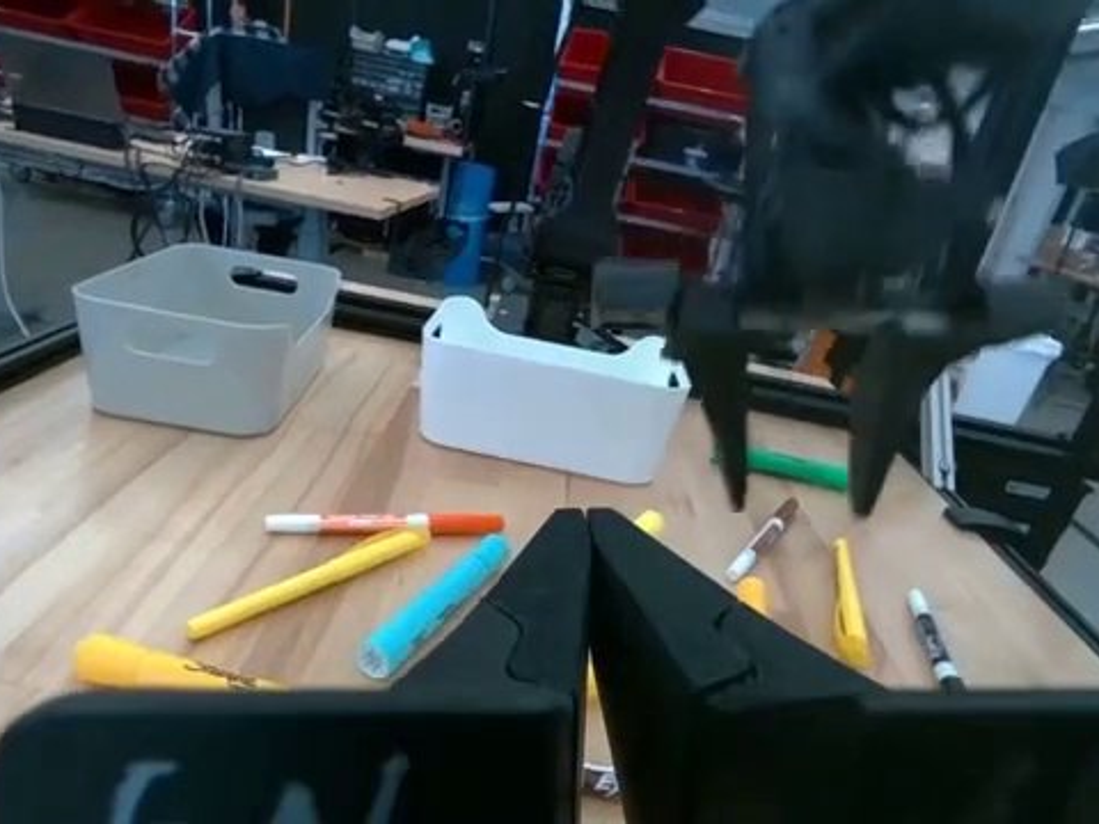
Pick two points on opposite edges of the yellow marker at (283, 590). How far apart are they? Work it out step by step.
Physical size ≈ 13.2 cm
Opposite edges: (189, 632), (422, 531)
Apparent size = √((422 - 189)² + (632 - 531)²) = 254 px
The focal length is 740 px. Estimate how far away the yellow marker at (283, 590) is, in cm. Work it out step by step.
Depth = focal length × physical size / apparent size = 740 × 13.2 / 254 = 38.5 cm
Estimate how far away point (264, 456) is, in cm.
48.9
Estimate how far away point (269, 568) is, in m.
0.38
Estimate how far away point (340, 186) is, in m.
2.13
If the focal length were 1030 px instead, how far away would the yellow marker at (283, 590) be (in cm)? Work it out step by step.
Depth = focal length × physical size / apparent size = 1030 × 13.2 / 254 = 53.5 cm
